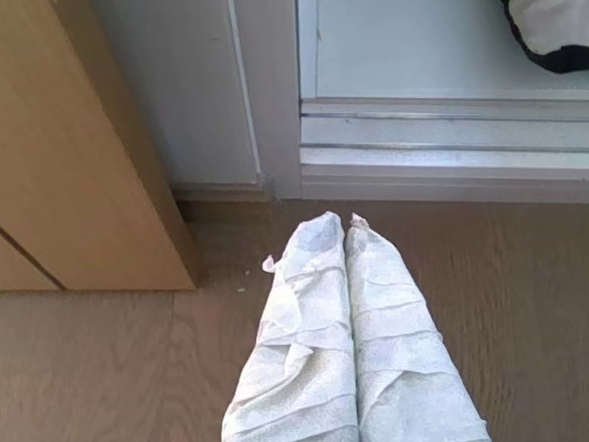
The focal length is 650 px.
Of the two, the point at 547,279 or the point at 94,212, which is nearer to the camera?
the point at 94,212

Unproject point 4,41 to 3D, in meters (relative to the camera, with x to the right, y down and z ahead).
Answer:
(-0.162, -0.099, 0.366)

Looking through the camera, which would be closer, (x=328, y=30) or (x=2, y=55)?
(x=2, y=55)

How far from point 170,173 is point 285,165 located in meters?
0.129

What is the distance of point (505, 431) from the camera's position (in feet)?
2.273

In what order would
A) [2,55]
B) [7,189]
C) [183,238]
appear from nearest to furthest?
1. [2,55]
2. [7,189]
3. [183,238]

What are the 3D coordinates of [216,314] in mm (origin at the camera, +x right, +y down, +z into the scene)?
(-90, 109, 750)

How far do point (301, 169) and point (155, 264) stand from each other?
0.208 metres

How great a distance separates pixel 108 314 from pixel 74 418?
0.403 feet

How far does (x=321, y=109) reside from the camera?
78.7 cm

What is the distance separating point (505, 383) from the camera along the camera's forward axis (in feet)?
2.351

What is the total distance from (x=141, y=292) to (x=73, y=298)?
8.1 centimetres

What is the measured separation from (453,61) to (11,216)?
0.536 meters

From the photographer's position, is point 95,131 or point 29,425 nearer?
point 95,131

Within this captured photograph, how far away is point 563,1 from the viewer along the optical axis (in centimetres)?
68.4

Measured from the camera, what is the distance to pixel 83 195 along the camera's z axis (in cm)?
53.0

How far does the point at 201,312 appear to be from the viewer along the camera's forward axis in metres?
0.751

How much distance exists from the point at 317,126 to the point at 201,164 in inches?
5.95

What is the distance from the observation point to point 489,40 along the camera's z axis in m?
0.820

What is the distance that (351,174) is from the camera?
0.773 meters

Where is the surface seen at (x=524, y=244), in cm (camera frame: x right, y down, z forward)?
(27.5, 2.9, 78.6)

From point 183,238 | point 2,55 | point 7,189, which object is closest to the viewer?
point 2,55

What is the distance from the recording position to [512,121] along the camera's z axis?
77.5cm
